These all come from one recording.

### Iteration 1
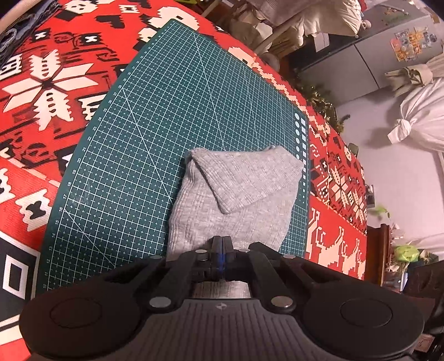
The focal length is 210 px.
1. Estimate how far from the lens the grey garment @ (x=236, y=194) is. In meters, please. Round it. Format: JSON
{"result_m": 0.17}

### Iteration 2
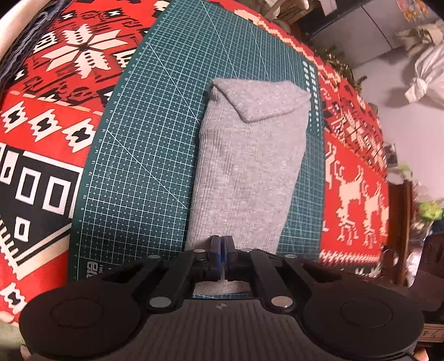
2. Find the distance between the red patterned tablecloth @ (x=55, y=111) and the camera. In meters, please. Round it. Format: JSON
{"result_m": 0.14}
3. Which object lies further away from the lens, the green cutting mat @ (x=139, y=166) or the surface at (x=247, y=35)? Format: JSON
{"result": "surface at (x=247, y=35)"}
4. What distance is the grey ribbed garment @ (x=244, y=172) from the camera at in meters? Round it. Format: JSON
{"result_m": 0.18}
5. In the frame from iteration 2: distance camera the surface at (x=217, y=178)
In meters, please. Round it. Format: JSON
{"result_m": 0.17}
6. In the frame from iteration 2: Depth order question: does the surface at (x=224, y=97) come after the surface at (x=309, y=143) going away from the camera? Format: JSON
{"result": false}
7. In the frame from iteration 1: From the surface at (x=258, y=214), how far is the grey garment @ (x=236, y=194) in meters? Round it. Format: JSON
{"result_m": 0.03}
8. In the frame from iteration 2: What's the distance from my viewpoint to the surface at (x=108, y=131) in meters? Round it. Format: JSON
{"result_m": 0.16}
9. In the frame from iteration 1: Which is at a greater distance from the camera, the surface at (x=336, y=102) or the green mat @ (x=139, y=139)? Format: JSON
{"result": "surface at (x=336, y=102)"}
